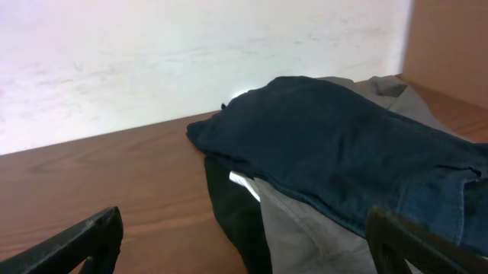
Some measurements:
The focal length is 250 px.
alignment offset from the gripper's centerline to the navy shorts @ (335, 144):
right 0.119 metres / down 0.071 metres
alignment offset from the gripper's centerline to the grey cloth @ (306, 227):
right 0.063 metres / down 0.113 metres
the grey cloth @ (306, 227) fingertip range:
0.172 metres
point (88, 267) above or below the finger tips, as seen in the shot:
below
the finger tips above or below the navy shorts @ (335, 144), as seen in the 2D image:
below
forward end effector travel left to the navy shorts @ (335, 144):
0.213 metres
